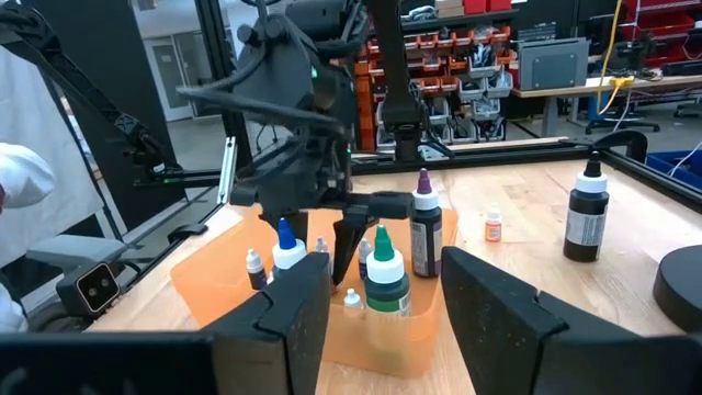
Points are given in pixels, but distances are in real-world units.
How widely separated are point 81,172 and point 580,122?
3534 mm

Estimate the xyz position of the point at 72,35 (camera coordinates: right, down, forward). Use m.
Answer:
(-1.623, -0.951, 2.053)

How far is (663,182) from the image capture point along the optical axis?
52.9 cm

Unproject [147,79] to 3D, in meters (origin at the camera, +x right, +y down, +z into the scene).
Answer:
(-1.495, -0.875, 2.589)

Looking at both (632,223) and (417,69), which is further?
(417,69)

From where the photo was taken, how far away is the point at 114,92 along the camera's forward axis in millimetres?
2318

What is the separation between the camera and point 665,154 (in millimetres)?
2428

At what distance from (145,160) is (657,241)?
89.8 centimetres

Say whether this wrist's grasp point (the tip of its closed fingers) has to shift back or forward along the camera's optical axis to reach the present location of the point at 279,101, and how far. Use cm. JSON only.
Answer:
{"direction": "forward", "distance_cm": 14.6}

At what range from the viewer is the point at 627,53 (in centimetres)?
213.3

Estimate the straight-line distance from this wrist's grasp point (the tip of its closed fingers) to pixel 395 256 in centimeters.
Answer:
16.1

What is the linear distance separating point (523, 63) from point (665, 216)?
1.634 meters

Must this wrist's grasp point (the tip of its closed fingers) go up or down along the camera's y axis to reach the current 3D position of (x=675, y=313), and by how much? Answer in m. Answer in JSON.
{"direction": "down", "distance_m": 0.077}

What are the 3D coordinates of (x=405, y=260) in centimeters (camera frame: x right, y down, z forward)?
(6.4, 7.3, 42.3)

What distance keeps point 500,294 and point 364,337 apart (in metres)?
0.213

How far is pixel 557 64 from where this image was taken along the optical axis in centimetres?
182.9

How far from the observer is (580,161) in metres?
0.690

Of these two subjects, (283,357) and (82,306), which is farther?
(82,306)

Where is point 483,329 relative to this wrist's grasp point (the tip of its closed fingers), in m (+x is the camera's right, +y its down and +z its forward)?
(0.019, 0.011, -0.030)

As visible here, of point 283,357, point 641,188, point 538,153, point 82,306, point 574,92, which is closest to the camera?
point 283,357

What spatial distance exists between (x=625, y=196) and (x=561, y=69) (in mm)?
1627

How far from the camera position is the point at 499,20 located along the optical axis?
1.798 meters

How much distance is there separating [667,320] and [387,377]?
24.4 cm

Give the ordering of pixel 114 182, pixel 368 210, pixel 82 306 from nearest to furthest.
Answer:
pixel 368 210 < pixel 82 306 < pixel 114 182

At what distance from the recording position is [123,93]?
2.384 m

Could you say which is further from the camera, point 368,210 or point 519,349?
point 368,210

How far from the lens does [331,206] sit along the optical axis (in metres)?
0.328
